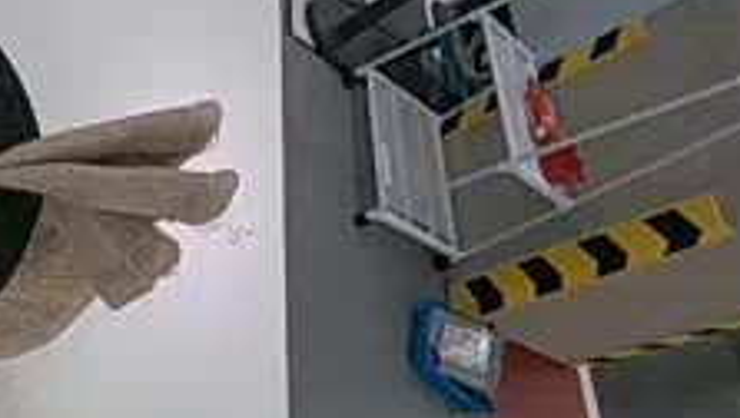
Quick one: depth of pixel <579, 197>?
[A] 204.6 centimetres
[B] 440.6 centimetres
[A]
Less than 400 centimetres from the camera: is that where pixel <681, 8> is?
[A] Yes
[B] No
[A]
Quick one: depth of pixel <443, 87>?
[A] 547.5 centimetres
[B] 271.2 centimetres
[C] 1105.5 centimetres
[B]
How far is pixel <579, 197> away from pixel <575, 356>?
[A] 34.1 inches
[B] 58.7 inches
[A]
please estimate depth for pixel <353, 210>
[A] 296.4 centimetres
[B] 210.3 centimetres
[B]
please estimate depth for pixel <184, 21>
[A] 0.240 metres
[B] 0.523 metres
[B]
